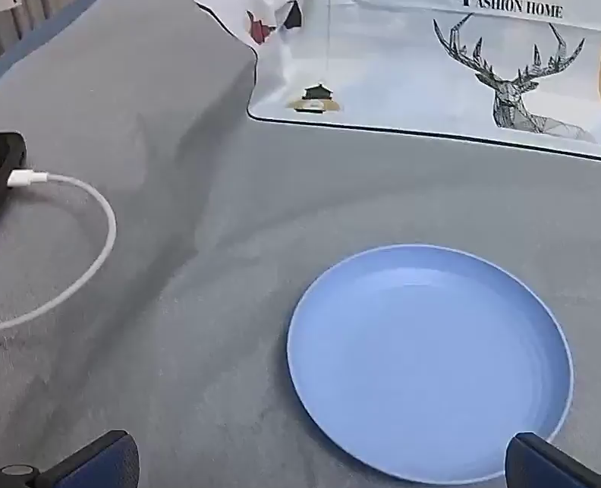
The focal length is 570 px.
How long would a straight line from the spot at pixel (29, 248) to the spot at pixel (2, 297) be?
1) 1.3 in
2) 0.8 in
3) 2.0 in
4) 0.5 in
1) 1.3 in

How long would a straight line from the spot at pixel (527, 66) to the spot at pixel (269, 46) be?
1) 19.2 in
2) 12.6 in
2) 12.6 in

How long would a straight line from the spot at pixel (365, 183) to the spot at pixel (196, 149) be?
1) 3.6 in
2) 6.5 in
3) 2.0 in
2) 6.5 in

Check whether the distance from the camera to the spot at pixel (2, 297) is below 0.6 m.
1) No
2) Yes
2) Yes

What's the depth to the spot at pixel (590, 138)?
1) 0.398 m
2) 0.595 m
2) 0.595 m

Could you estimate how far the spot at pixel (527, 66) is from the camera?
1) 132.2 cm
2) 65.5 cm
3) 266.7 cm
2) 65.5 cm

